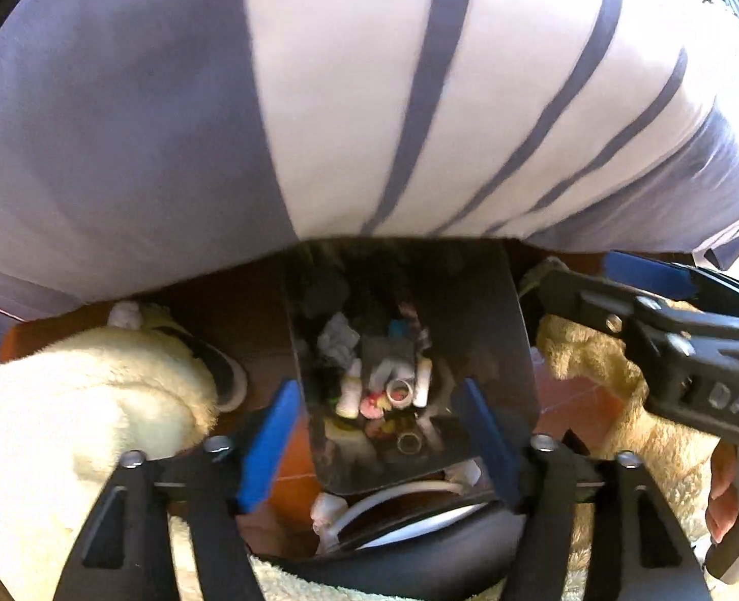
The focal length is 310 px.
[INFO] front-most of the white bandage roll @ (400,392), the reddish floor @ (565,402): white bandage roll
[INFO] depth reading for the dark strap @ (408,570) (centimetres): 18.1
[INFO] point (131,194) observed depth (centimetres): 8.2
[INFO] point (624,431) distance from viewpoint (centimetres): 20.1
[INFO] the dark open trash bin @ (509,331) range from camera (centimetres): 26.7
